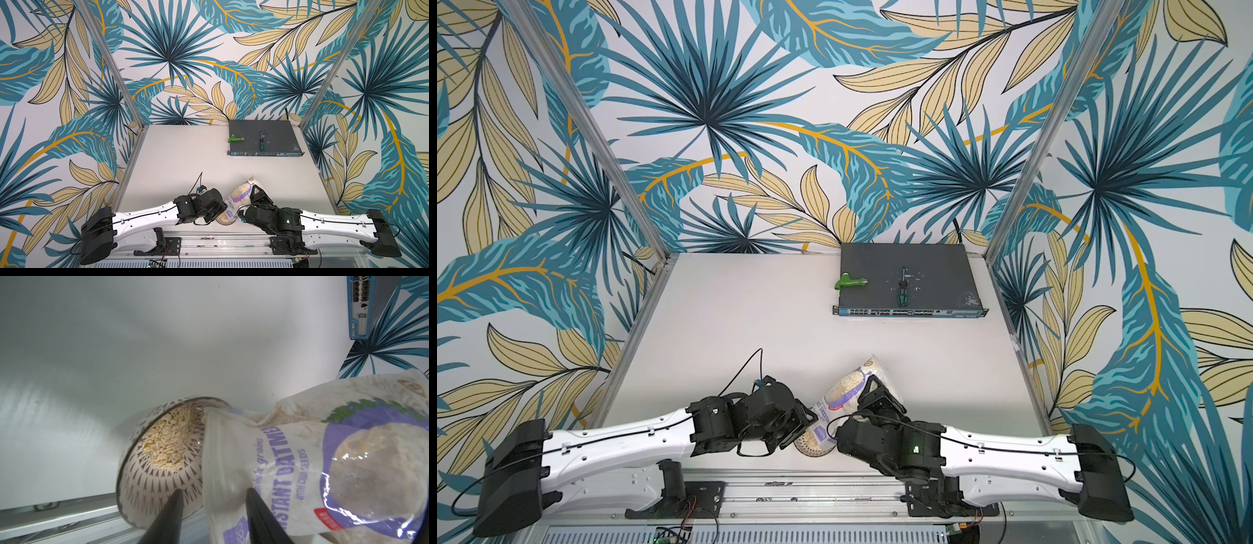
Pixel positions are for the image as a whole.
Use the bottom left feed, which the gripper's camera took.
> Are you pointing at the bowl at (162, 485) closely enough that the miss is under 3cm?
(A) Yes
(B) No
B
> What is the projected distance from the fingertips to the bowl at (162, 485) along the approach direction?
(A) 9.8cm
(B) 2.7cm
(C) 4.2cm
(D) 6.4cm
C
